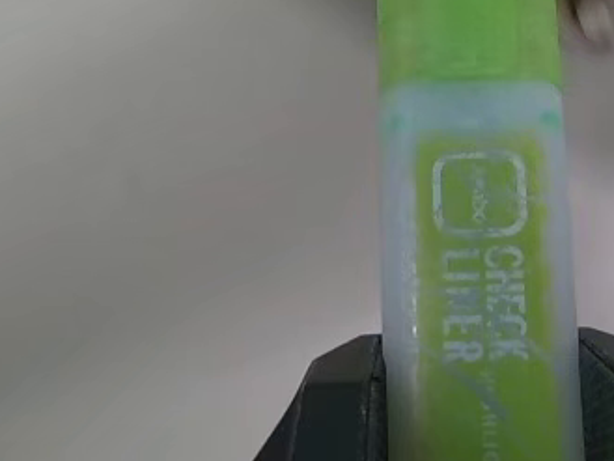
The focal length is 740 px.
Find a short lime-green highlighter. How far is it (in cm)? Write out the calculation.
Location: (474, 327)
Endpoints: (384, 297), (572, 292)
Span in the image = sqrt((572 - 384)**2 + (297 - 292)**2) = 188 px
True span ~ 2.2 cm
Distance from the camera = focal length * true span / span in the image = 740 * 2.2 / 188 = 8.7 cm
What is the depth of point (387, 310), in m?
0.088
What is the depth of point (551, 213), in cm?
8.7
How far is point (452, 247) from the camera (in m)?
0.086
